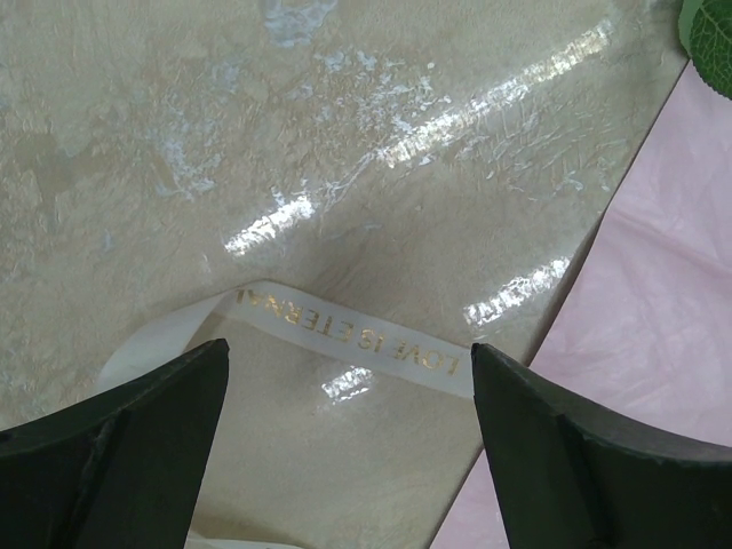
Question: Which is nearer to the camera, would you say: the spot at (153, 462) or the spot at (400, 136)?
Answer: The spot at (153, 462)

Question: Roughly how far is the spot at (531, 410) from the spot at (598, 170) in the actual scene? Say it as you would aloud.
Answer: Fifteen centimetres

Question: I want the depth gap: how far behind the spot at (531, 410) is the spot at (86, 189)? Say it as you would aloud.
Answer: Eleven centimetres

